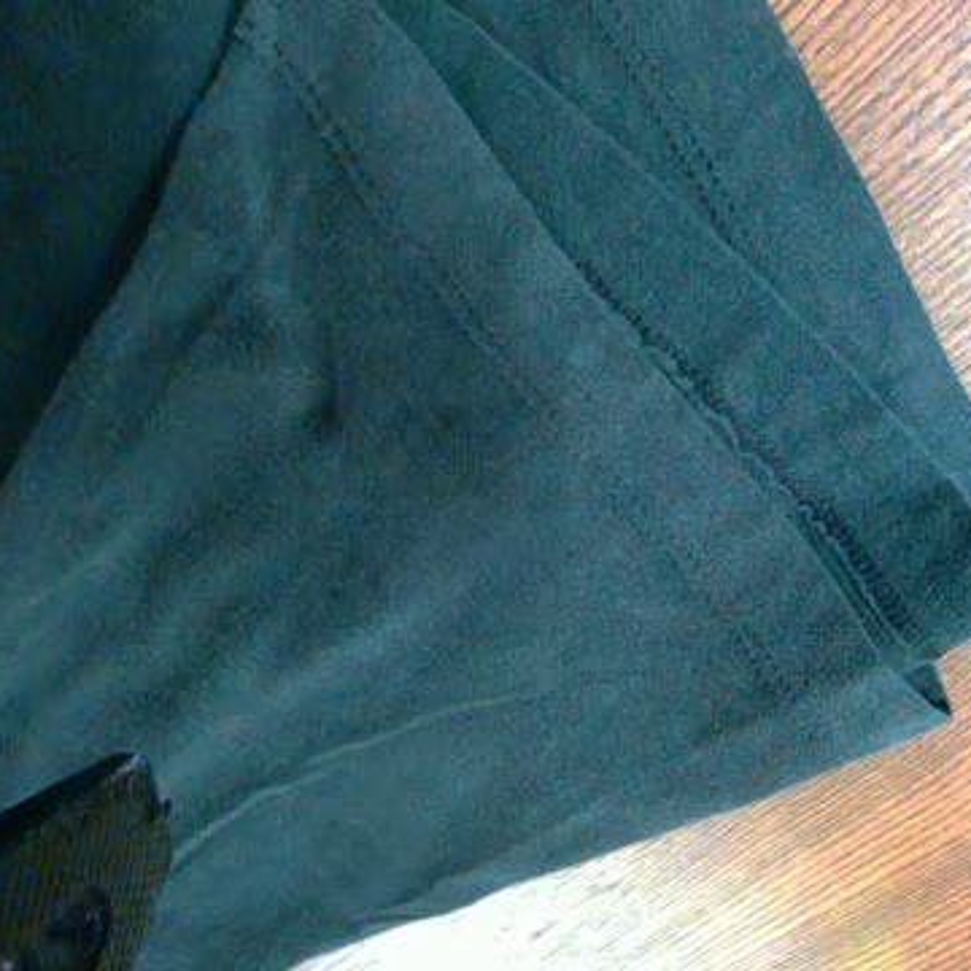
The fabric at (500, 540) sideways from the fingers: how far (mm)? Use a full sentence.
Centering the tool tip on the fabric at (500, 540) calls for a sideways translation of 16 millimeters left.

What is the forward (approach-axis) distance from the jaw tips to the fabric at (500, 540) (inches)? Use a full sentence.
For the fingertips to be even with the fabric at (500, 540), the arm must advance 4 inches.

